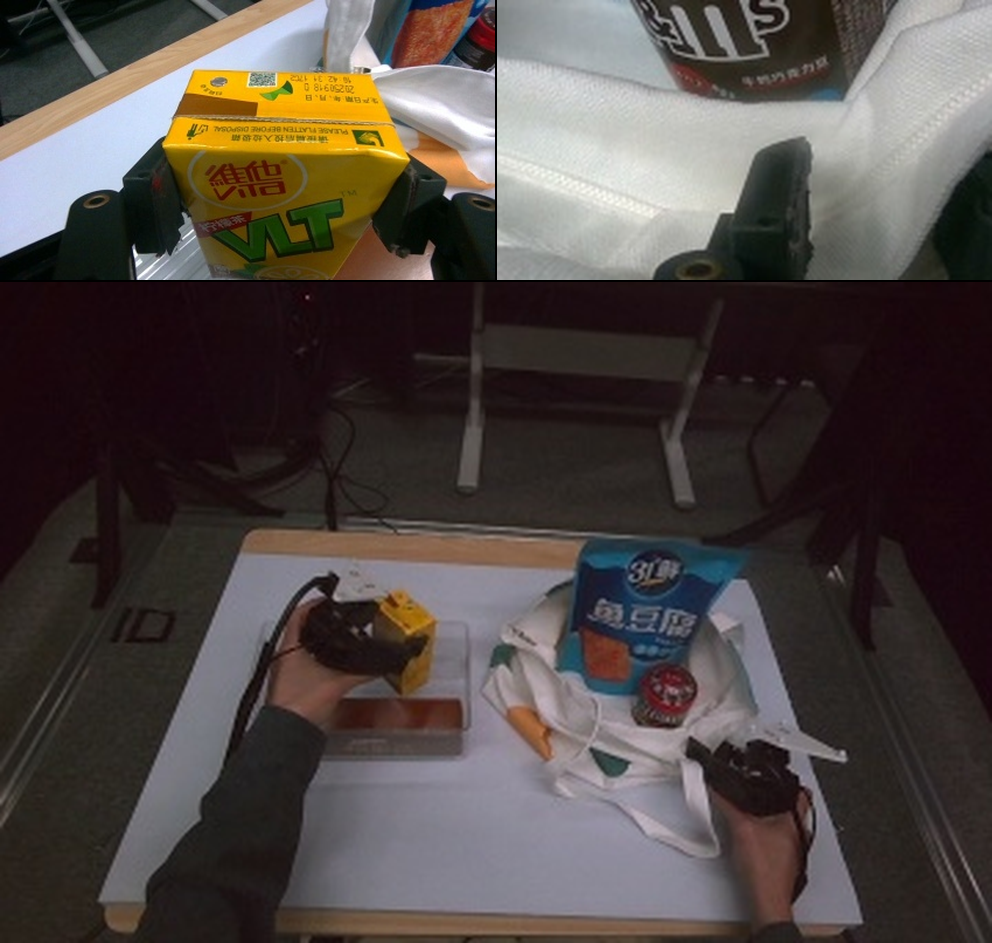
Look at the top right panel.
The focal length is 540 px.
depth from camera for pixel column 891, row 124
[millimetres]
94 millimetres
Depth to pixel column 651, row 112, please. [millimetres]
124 millimetres
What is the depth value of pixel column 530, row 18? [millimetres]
225 millimetres
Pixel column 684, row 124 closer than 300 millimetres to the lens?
yes
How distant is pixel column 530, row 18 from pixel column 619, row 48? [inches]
2.0 inches
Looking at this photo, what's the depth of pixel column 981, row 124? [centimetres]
7.8 centimetres
